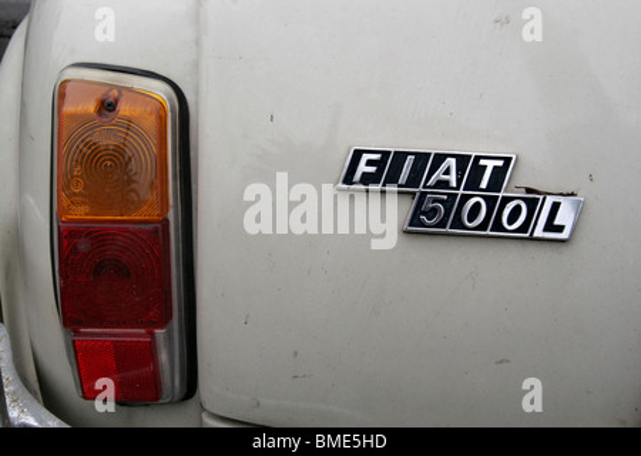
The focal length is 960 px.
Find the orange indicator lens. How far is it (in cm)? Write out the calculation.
Location: (111, 153)
Opposite edges: (100, 83), (121, 218)
Apparent size = sqrt((121 - 100)^2 + (218 - 83)^2) = 137 px
Actual size: about 6.8 cm
Depth = focal length * actual size / apparent size = 960 * 6.8 / 137 = 47.6 cm
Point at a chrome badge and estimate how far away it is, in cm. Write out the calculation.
Location: (460, 193)
Opposite edges: (346, 164), (574, 221)
Apparent size = sqrt((574 - 346)^2 + (221 - 164)^2) = 235 px
Actual size: about 11.4 cm
Depth = focal length * actual size / apparent size = 960 * 11.4 / 235 = 46.6 cm
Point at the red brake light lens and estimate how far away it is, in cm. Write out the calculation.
Location: (116, 275)
Opposite edges: (59, 267), (170, 285)
Apparent size = sqrt((170 - 59)^2 + (285 - 267)^2) = 112 px
Actual size: about 5.7 cm
Depth = focal length * actual size / apparent size = 960 * 5.7 / 112 = 48.9 cm
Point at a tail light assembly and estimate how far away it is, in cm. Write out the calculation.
Location: (123, 231)
Opposite edges: (111, 69), (134, 402)
Apparent size = sqrt((134 - 111)^2 + (402 - 69)^2) = 334 px
Actual size: about 16.7 cm
Depth = focal length * actual size / apparent size = 960 * 16.7 / 334 = 48.0 cm
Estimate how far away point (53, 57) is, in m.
0.497
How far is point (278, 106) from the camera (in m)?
0.472
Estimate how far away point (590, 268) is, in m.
0.470
